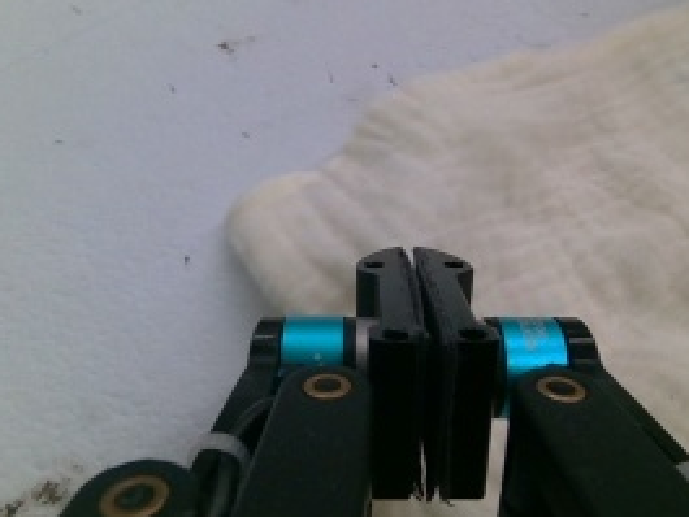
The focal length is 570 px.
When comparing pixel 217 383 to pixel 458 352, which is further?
pixel 217 383

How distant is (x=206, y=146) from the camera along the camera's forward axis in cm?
17.2

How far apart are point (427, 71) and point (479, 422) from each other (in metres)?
0.15

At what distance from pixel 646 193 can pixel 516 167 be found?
0.133ft

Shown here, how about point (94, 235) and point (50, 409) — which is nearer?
point (50, 409)

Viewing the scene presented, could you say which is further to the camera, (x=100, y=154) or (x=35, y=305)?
(x=100, y=154)

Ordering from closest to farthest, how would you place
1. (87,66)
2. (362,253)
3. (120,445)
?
1. (120,445)
2. (362,253)
3. (87,66)

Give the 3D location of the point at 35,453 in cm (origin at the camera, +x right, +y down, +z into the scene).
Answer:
(-6.6, 4.2, 12.0)

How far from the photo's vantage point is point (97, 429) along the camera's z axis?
124mm

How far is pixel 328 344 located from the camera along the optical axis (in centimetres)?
8.5

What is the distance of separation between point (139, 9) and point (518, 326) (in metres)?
0.19

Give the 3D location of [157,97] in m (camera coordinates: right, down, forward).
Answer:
(-0.060, -0.051, 0.182)

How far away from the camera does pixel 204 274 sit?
0.15 m

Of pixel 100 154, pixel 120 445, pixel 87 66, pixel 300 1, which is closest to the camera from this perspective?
pixel 120 445

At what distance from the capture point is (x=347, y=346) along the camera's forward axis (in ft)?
0.28

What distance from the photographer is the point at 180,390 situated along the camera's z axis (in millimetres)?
130

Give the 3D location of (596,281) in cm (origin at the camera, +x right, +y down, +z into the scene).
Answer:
(6.6, 0.6, 14.6)

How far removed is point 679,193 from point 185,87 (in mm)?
159

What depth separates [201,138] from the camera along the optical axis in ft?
0.57

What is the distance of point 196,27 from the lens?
20.3 centimetres

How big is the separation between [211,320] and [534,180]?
10.2 centimetres

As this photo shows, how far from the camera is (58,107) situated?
0.18 metres

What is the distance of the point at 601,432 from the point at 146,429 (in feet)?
0.32
